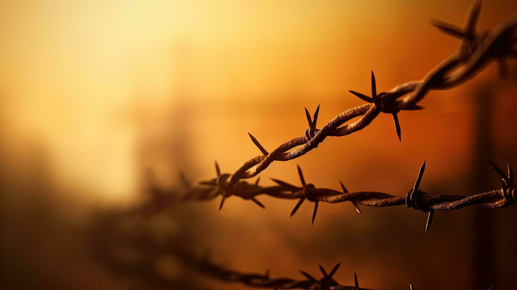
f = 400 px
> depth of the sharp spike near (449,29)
5.9 inches
